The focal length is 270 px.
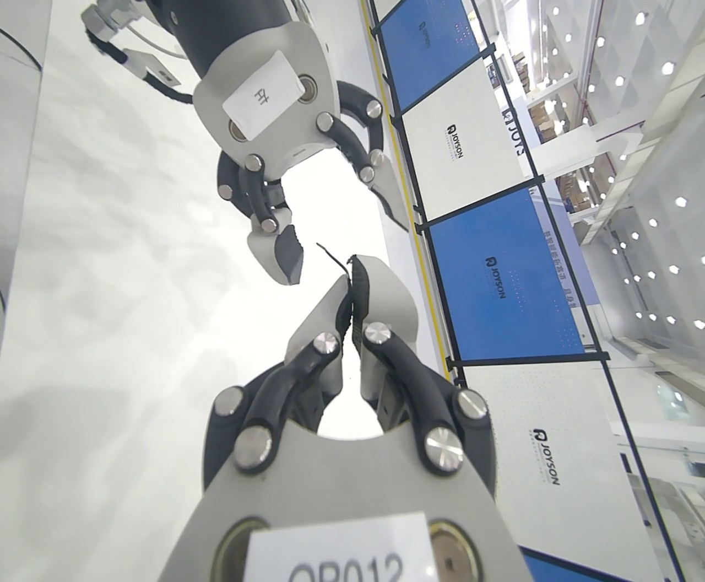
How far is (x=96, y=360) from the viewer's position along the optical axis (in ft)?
0.65

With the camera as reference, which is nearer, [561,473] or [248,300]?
[248,300]

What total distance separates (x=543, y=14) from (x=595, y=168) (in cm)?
342.1

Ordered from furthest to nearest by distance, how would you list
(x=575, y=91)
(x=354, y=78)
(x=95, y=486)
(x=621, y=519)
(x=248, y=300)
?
(x=575, y=91)
(x=354, y=78)
(x=621, y=519)
(x=248, y=300)
(x=95, y=486)

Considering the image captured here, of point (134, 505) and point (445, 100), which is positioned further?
point (445, 100)

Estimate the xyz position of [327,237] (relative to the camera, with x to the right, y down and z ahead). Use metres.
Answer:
(-0.056, -0.080, 0.478)

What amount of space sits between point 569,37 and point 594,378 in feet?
23.37

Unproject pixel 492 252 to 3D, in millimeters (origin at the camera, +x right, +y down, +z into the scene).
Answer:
(1183, -229, 2179)

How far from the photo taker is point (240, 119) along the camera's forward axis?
125mm

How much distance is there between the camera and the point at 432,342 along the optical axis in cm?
219.8

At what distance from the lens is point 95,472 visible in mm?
184

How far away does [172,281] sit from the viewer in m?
0.26

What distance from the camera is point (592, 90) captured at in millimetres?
5150

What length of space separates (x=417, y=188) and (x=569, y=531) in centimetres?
297.4

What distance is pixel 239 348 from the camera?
29.5 centimetres

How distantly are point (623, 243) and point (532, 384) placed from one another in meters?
6.65

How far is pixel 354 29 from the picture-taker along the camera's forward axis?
250.1 cm
